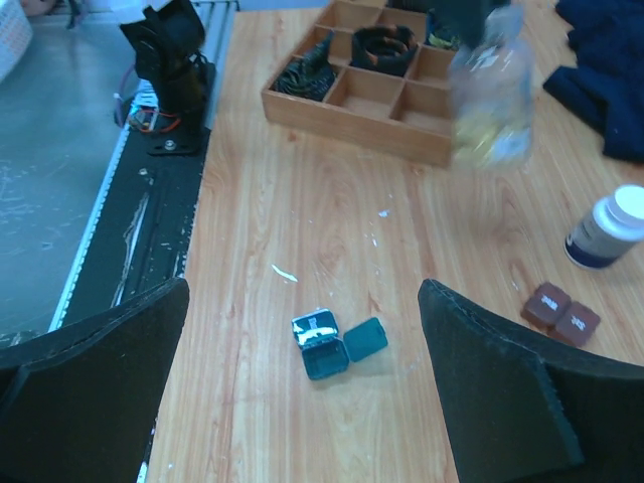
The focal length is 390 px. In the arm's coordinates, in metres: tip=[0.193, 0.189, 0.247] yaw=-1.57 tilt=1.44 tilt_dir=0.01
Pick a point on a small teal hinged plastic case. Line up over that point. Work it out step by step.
Small teal hinged plastic case: pixel (327, 354)
Where the gripper would land: (314, 406)
Error right in the image: about 0.011 m
Error up in the image: about 0.040 m
Image right, in the arm's axes = (cos(yaw), sin(yaw)) = (cos(-1.57), sin(-1.57)) = (0.001, -1.000)
Image up, in the arm's axes = (-sin(yaw), cos(yaw)) = (1.000, 0.001)
Move = error right * image right + error up * image up = 0.011 * (0.001, -1.000) + 0.040 * (1.000, 0.001) = (0.040, -0.011) m
Target = tip + move = (0.193, 0.189) + (0.040, -0.011) = (0.233, 0.178) m
Distance to move = sqrt(0.040^2 + (-0.011)^2) = 0.041 m
Lined up before the move (within 0.02 m)? 0.041 >= 0.02, so no
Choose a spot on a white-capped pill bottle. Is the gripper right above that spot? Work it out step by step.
White-capped pill bottle: pixel (611, 228)
Where the gripper would land: (314, 406)
Error right in the image: about 0.276 m
Error up in the image: about 0.142 m
Image right, in the arm's axes = (cos(yaw), sin(yaw)) = (cos(-1.57), sin(-1.57)) = (0.001, -1.000)
Image up, in the arm's axes = (-sin(yaw), cos(yaw)) = (1.000, 0.001)
Move = error right * image right + error up * image up = 0.276 * (0.001, -1.000) + 0.142 * (1.000, 0.001) = (0.142, -0.276) m
Target = tip + move = (0.193, 0.189) + (0.142, -0.276) = (0.335, -0.087) m
Distance to move = sqrt(0.142^2 + (-0.276)^2) = 0.310 m
Lined up (within 0.02 m)? 0.310 >= 0.02, so no
